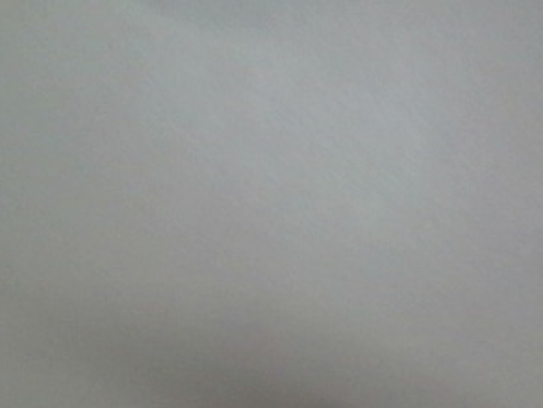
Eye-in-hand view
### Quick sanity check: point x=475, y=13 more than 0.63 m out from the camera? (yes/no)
no

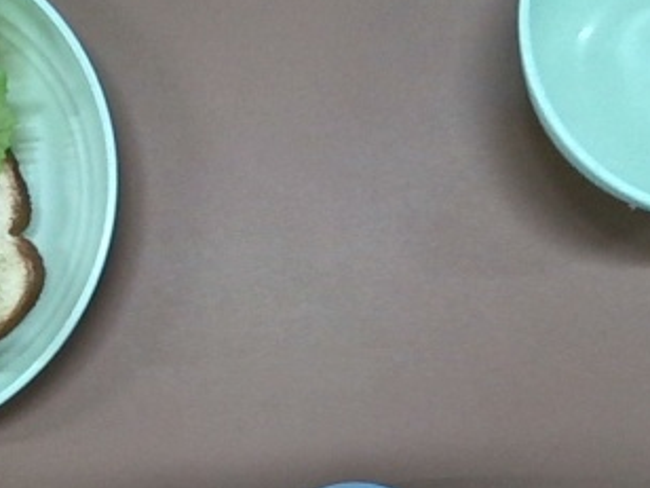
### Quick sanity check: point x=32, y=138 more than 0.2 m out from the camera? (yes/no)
yes

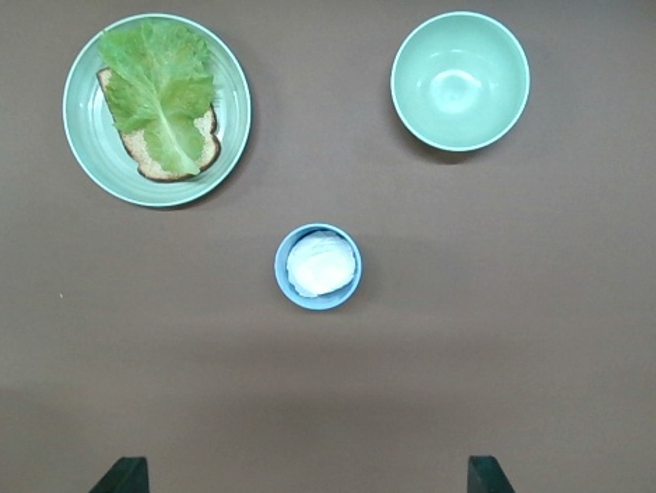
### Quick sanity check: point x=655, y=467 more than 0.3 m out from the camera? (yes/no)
yes

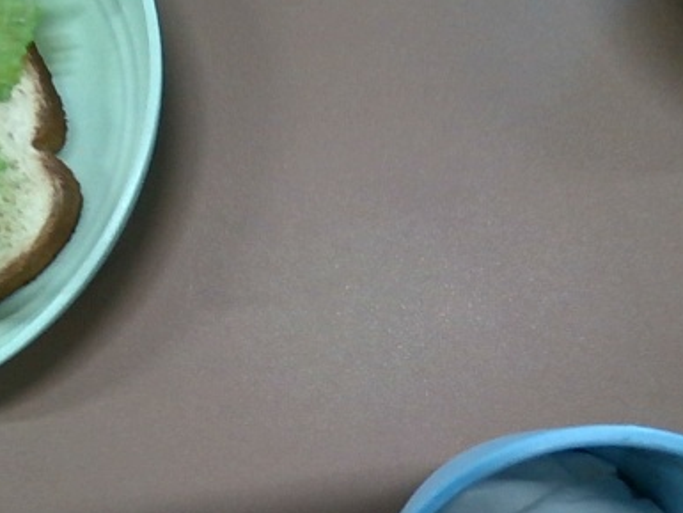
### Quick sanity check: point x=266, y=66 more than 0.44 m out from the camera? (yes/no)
no

